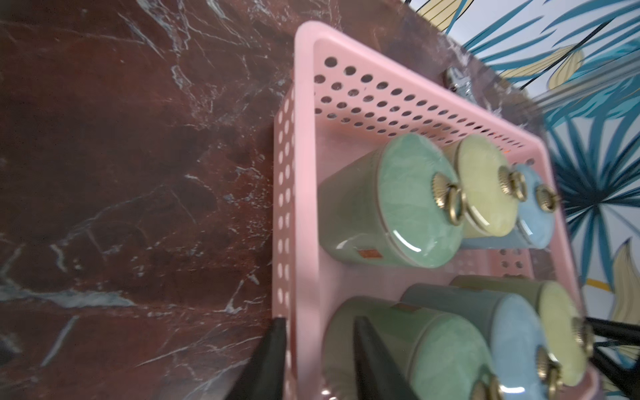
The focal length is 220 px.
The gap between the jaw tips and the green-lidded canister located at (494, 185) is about 16.0 centimeters.
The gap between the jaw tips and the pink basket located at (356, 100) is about 15.1 centimeters.
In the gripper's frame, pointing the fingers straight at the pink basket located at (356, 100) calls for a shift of 3.0 centimeters to the right and 7.3 centimeters up.
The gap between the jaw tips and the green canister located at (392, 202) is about 6.7 centimeters.
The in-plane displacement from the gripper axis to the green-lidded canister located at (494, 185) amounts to 13.1 centimeters to the right and 2.1 centimeters up.
